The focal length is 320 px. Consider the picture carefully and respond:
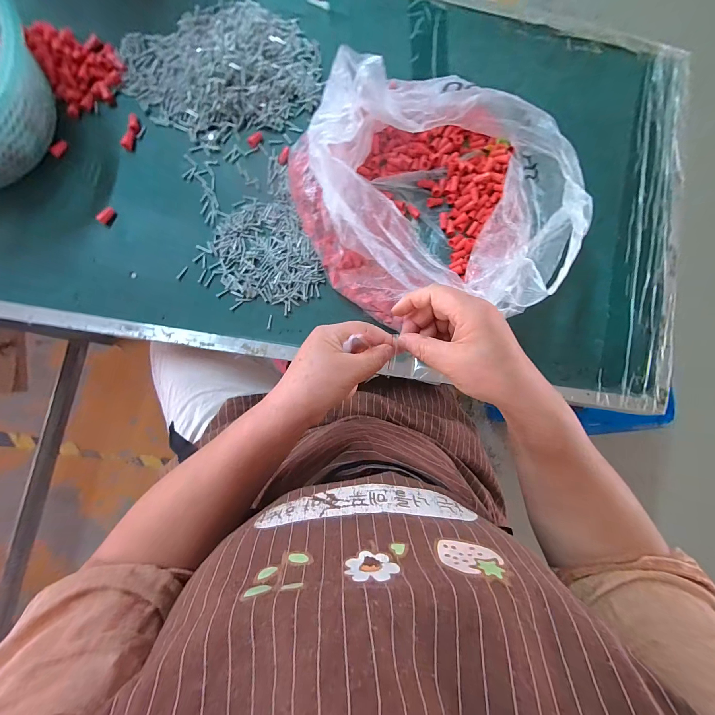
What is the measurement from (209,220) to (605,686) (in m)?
0.551

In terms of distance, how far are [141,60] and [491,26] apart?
526 mm

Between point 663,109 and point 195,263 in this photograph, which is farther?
point 663,109

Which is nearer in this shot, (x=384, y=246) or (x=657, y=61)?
(x=384, y=246)

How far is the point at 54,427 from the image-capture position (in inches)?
38.48

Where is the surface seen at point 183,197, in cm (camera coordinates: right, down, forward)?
(-24.2, -22.2, 43.8)

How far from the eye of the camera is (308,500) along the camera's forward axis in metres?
0.243

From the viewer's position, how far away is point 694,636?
0.195m

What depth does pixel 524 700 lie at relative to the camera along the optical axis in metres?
0.134

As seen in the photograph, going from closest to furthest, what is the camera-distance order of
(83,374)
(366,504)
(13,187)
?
(366,504) < (13,187) < (83,374)

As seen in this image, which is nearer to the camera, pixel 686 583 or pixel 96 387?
pixel 686 583

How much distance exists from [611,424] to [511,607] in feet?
3.380

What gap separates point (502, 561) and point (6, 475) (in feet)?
7.162

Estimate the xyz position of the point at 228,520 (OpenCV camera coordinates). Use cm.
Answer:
(-11.6, 14.7, 28.4)

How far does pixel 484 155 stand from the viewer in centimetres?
47.0

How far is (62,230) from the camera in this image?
431mm

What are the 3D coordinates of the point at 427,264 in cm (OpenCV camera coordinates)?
(7.5, -9.9, 33.7)

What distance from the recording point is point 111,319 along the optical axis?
42.3cm

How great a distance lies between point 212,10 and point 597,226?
654 millimetres

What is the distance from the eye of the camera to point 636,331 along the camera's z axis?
492mm

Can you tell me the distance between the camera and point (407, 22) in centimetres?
49.1

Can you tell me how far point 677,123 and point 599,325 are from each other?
367 millimetres

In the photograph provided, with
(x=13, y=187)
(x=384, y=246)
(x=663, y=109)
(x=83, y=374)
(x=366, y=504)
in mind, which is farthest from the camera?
(x=83, y=374)
